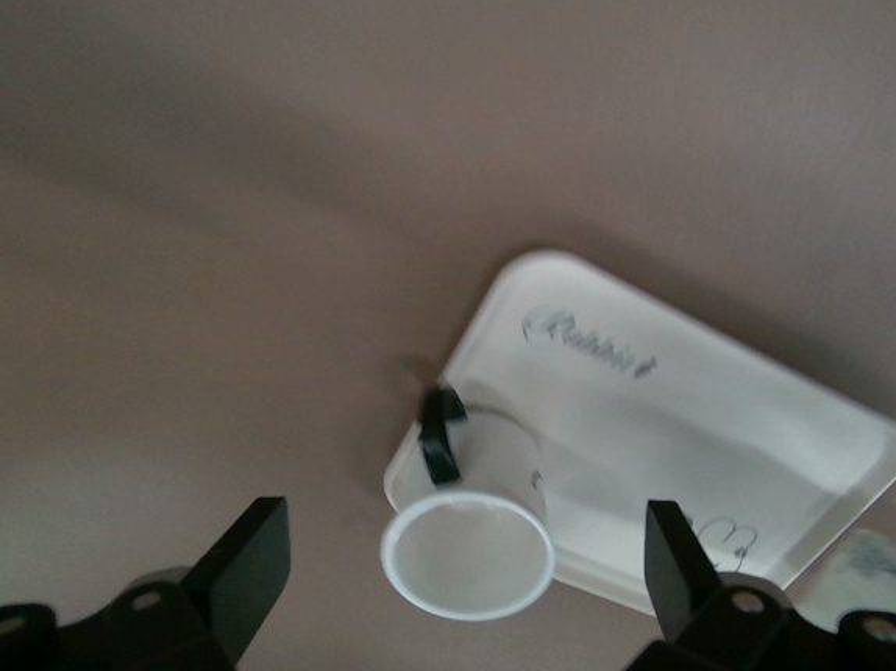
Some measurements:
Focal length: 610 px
What would a ruler say the cup is, lengthwise? Measure in m. A rough figure will do.
=> 0.12 m
Edge to edge, how wide is the cup? Measure in m. A rough figure will do.
=> 0.08 m
